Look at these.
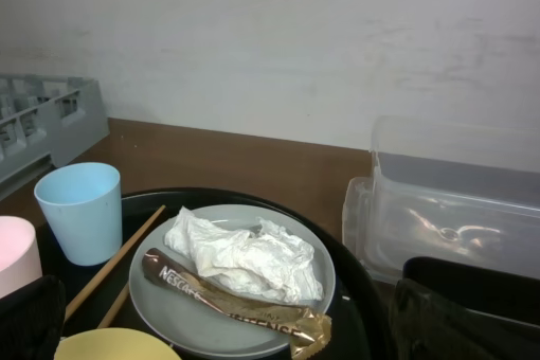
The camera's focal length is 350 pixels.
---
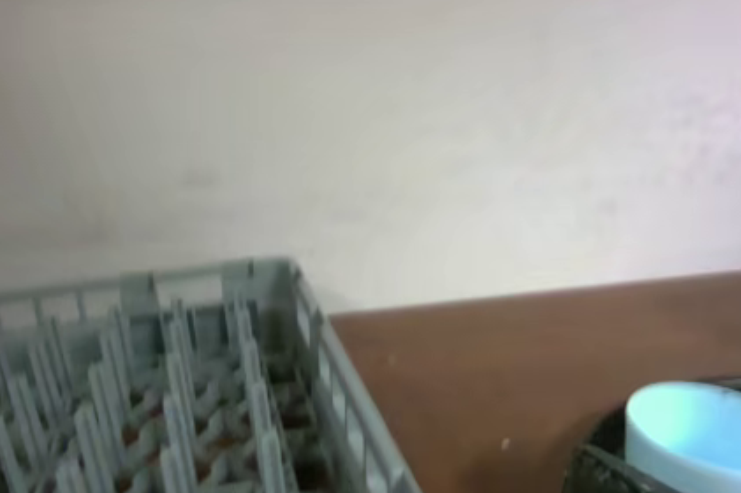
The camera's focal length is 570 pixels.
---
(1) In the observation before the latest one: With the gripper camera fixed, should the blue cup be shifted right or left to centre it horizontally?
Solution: Right.
